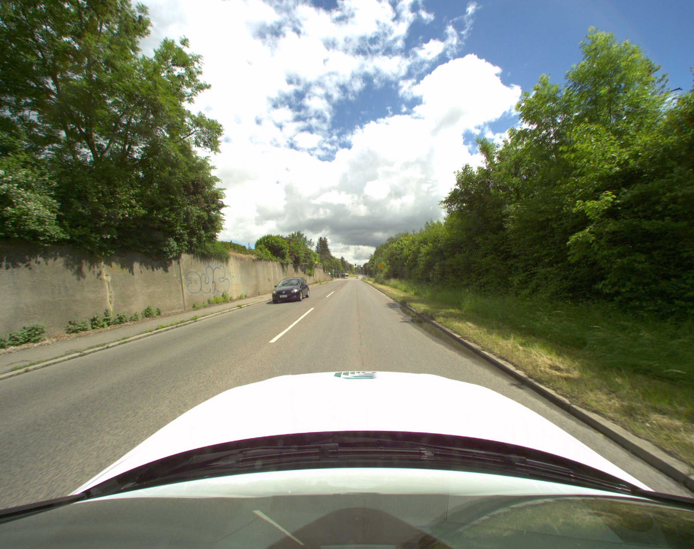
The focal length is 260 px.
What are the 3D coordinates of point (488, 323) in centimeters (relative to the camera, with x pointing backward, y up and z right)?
(-759, -145, 399)

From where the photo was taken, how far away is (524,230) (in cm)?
947

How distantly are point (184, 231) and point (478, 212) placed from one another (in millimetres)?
14471

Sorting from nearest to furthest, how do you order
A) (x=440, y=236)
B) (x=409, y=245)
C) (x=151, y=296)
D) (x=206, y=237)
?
(x=151, y=296) < (x=206, y=237) < (x=440, y=236) < (x=409, y=245)

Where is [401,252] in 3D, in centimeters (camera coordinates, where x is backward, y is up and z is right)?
(-3573, 272, 679)

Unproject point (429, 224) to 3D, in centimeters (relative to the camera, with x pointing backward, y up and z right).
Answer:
(-3121, 575, 934)

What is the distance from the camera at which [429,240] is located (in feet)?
75.7

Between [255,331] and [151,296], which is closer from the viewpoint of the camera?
[255,331]

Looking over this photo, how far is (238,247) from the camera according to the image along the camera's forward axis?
21691 mm

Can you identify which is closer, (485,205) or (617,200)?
(617,200)

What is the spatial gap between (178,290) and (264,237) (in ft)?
62.4

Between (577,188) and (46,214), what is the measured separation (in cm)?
1417

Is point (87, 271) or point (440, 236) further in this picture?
point (440, 236)

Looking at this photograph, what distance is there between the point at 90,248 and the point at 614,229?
14581 mm

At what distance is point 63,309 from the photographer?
7.58m

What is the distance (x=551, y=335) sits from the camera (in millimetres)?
5831

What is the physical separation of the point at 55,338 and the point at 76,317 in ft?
3.03

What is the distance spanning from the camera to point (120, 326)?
29.2 feet

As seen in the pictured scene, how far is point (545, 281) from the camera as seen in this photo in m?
8.69

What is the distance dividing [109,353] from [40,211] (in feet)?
14.4

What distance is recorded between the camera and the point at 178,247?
12261mm

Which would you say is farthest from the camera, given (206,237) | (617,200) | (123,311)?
(206,237)

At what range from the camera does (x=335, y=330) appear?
7.11 metres
